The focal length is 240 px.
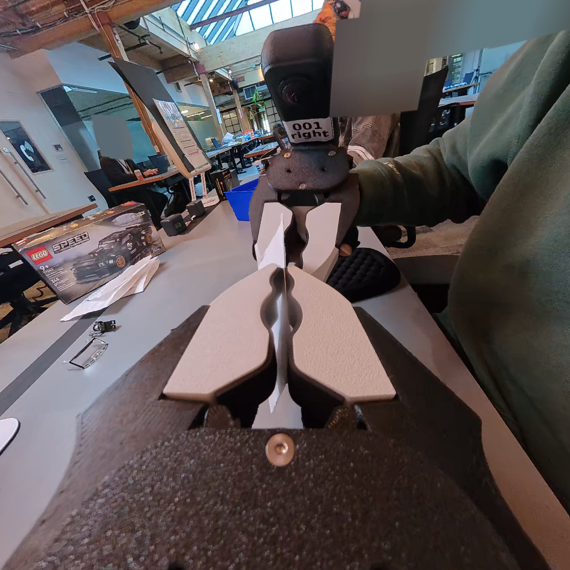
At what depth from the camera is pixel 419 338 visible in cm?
27.0

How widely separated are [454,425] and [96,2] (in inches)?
246.38

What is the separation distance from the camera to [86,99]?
482.2 centimetres

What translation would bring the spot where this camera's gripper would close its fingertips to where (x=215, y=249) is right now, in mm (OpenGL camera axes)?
(-182, 85, -490)

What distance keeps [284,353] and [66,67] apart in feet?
23.249

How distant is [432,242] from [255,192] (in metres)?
1.936

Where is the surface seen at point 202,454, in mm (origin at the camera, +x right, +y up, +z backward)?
(-17, -34, -48)

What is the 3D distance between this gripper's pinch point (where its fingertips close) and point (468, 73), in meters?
7.122

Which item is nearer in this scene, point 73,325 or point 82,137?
point 73,325

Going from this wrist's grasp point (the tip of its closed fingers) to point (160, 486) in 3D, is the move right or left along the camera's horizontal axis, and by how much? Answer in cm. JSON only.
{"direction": "left", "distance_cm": 2.1}

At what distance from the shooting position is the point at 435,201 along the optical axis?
329 mm

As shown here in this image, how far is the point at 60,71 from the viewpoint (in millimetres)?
4275

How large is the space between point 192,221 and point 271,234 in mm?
908

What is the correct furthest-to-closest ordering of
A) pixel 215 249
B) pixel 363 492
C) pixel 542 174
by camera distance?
pixel 215 249 → pixel 542 174 → pixel 363 492

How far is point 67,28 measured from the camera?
378.4 centimetres

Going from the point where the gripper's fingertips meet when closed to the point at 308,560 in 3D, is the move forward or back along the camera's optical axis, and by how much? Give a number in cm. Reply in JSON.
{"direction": "back", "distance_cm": 10.7}

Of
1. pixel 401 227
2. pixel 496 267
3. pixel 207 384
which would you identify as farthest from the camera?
pixel 401 227

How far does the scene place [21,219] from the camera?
13.011 feet

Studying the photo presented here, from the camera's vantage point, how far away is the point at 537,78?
20.4 cm

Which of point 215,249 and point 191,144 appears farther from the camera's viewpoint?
point 191,144

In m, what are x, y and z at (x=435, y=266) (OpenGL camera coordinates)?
(0.275, 0.034, -0.437)

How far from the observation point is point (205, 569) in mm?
36

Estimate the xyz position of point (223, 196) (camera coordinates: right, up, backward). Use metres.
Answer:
(-0.308, 0.440, -1.196)

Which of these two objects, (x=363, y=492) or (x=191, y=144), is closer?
(x=363, y=492)

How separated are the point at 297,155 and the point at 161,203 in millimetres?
3985

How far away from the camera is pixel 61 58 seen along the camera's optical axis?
4.311 m

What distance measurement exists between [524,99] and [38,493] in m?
0.581
